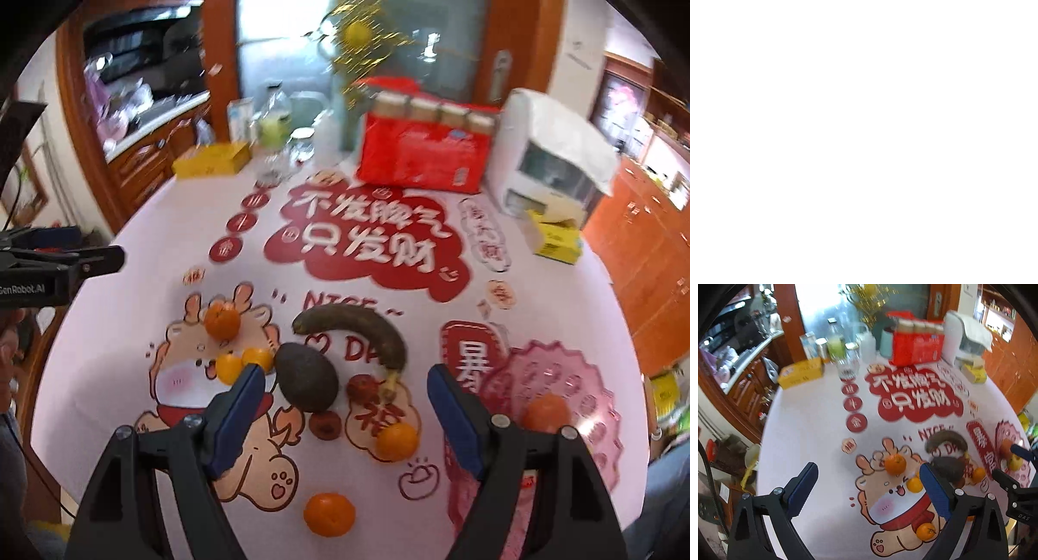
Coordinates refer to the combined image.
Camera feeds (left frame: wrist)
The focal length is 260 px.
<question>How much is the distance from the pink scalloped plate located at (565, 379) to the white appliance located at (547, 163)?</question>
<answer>43.0 centimetres</answer>
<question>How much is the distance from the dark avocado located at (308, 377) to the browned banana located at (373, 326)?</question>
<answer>9.5 centimetres</answer>
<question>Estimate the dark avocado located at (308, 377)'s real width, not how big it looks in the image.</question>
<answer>5.9 centimetres</answer>
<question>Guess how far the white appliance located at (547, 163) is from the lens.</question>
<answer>37.3 centimetres</answer>
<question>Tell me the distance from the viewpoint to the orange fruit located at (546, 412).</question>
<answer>19.7 centimetres</answer>
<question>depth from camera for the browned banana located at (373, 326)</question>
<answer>28.4 centimetres</answer>
